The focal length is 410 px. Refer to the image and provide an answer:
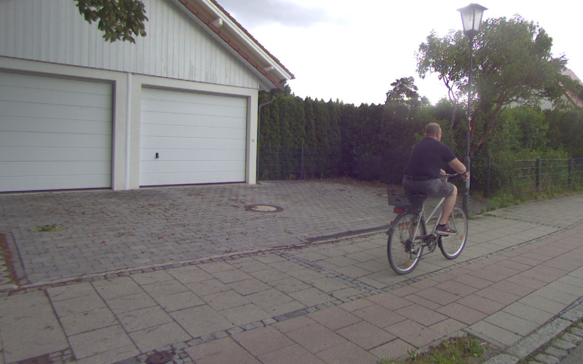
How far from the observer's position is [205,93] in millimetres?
10299

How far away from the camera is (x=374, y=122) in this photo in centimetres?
1411

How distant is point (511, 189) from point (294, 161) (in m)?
6.47

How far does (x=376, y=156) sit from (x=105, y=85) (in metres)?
8.66

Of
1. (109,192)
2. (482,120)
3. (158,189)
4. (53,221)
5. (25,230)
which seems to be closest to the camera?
(25,230)

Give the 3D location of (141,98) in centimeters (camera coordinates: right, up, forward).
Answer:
(-340, 183, 937)

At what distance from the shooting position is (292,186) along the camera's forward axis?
10981mm

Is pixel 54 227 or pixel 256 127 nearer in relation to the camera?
pixel 54 227

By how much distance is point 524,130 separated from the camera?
543 inches

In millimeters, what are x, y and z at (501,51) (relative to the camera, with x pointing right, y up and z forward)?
(5107, 3039, 9583)

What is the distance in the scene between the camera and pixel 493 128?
13.2m

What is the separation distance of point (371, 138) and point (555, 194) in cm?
575

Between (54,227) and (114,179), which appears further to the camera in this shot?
(114,179)

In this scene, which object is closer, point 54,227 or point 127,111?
point 54,227

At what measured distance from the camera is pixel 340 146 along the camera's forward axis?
1512 cm

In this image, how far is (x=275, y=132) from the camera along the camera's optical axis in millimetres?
13210

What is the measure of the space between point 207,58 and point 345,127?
21.6 ft

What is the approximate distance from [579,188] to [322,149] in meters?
8.41

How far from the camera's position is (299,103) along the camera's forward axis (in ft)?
45.4

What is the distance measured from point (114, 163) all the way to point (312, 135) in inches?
274

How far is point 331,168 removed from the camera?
582 inches

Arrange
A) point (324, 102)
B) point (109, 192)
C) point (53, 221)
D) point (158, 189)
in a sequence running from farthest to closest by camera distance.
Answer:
point (324, 102)
point (158, 189)
point (109, 192)
point (53, 221)

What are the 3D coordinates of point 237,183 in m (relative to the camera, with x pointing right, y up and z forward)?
(-1.42, -0.02, 10.95)
